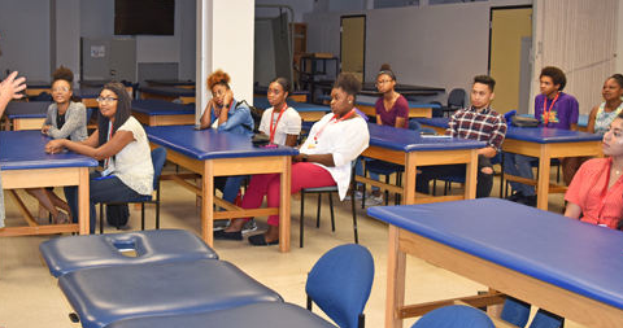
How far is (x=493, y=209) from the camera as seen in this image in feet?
8.84

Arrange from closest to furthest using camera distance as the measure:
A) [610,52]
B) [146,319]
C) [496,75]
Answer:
[146,319] → [610,52] → [496,75]

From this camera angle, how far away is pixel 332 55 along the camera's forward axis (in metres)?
14.1

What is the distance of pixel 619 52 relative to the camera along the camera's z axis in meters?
8.47

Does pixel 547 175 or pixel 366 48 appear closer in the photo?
pixel 547 175

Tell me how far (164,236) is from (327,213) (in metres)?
3.41

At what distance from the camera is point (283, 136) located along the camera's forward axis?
5185mm

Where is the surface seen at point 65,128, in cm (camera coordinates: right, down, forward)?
(-167, -24, 459)

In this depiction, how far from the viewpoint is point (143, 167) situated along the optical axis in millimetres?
4275

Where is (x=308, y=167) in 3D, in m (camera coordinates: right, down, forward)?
(-0.02, 0.03, 4.58)

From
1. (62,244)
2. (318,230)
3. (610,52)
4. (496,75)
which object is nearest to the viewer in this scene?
(62,244)

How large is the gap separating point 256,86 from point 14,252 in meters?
6.54

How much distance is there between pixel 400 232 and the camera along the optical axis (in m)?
2.54

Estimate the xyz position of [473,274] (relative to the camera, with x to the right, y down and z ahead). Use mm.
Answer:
(521, 356, 2227)

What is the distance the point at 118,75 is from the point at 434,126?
27.6ft

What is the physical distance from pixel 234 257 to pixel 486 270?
248 centimetres

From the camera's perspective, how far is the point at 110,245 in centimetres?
223

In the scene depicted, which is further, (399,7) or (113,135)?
(399,7)

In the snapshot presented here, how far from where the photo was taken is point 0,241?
4589 mm

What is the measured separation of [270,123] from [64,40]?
8.33 meters

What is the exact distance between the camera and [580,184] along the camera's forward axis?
9.55ft

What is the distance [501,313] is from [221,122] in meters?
3.14
